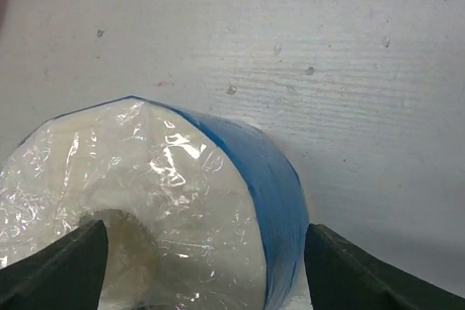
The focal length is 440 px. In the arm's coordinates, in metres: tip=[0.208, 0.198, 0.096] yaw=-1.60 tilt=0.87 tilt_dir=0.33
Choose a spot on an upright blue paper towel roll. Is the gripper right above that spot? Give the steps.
Upright blue paper towel roll: pixel (178, 173)
Where the gripper would land: (204, 230)
Offset right in the picture ≈ -0.005 m
Offset up in the picture ≈ 0.020 m
Picture right, in the arm's axes = (cos(yaw), sin(yaw)) = (cos(-1.60), sin(-1.60)) = (-0.029, -1.000)
Picture up, in the arm's axes = (-sin(yaw), cos(yaw)) = (1.000, -0.029)
Move = offset right · picture right + offset up · picture up = -0.005 · (-0.029, -1.000) + 0.020 · (1.000, -0.029) = (0.020, 0.004) m
Target = tip + move = (0.208, 0.198) + (0.020, 0.004) = (0.228, 0.202) m
Distance to move = √(0.020² + 0.004²) = 0.02040 m
Lined up (within 0.02 m)? 0.02040 ≥ 0.02, so no
